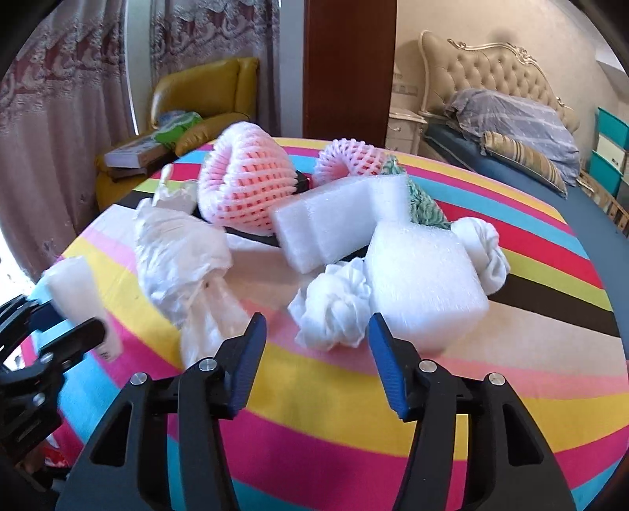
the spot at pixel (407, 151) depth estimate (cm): 147
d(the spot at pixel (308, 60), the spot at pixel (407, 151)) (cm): 116
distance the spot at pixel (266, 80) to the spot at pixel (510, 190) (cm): 168
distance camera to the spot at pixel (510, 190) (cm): 33
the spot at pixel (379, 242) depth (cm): 13
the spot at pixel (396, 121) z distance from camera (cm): 133
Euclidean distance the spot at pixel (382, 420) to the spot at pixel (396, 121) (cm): 164
